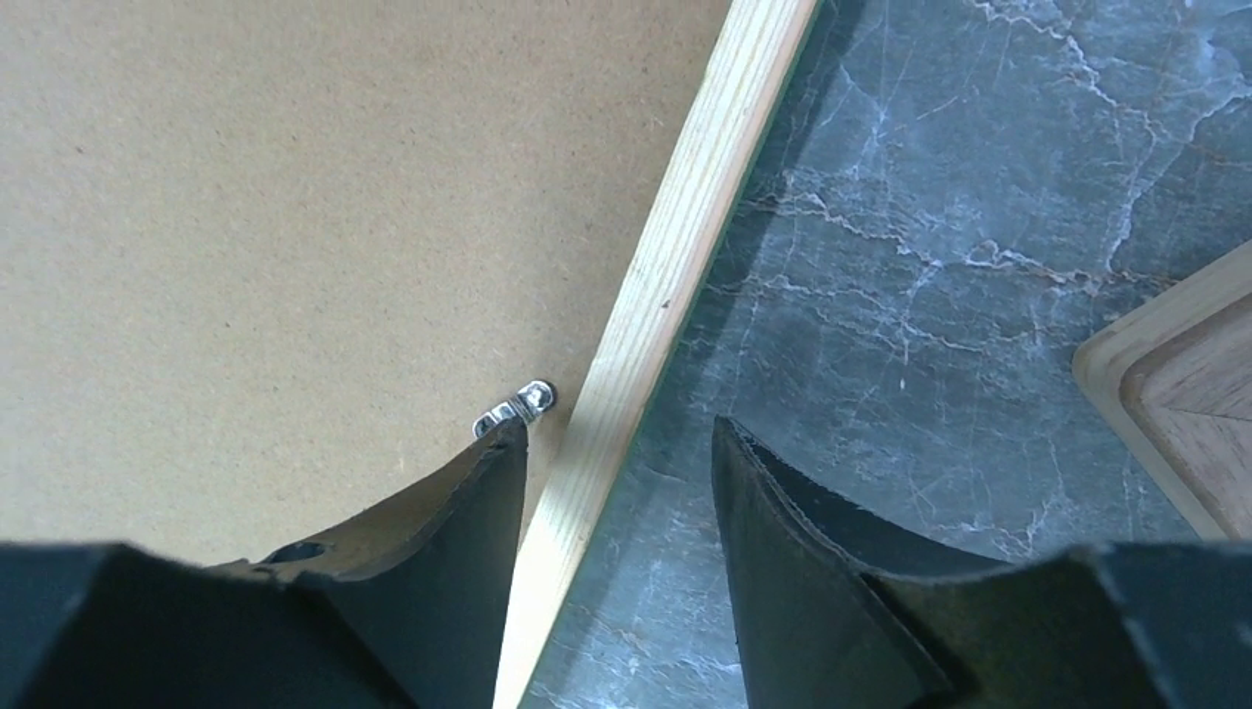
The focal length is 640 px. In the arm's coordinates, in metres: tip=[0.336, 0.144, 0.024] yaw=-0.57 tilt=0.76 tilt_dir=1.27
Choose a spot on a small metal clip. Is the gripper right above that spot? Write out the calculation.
Small metal clip: at (532, 399)
Spot straight below the gripper: (619, 428)
Gap right in the image ≈ -0.024 m
Gap up in the image ≈ 0.005 m
Image right, in the arm's axes = (cos(yaw), sin(yaw)) = (cos(-0.57), sin(-0.57)) = (0.842, -0.540)
Image up, in the arm's axes = (-sin(yaw), cos(yaw)) = (0.540, 0.842)
Move = gap right * image right + gap up * image up = -0.024 * (0.842, -0.540) + 0.005 * (0.540, 0.842) = (-0.018, 0.017) m
New position = tip + move = (0.336, 0.144) + (-0.018, 0.017) = (0.318, 0.161) m
Distance to move = sqrt((-0.018)^2 + 0.017^2) = 0.025 m
Lined up (within 0.02 m)? 0.025 >= 0.02, so no
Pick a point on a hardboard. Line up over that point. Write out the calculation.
Hardboard: at (328, 192)
Spot straight below the gripper: (619, 428)
Gap right in the image ≈ -0.078 m
Gap up in the image ≈ 0.057 m
Image right, in the arm's axes = (cos(yaw), sin(yaw)) = (cos(-0.57), sin(-0.57)) = (0.842, -0.540)
Image up, in the arm's axes = (-sin(yaw), cos(yaw)) = (0.540, 0.842)
Move = gap right * image right + gap up * image up = -0.078 * (0.842, -0.540) + 0.057 * (0.540, 0.842) = (-0.035, 0.090) m
New position = tip + move = (0.336, 0.144) + (-0.035, 0.090) = (0.301, 0.234) m
Distance to move = sqrt((-0.035)^2 + 0.090^2) = 0.097 m
Lined up to begin with (within 0.02 m)? 0.097 >= 0.02, so no
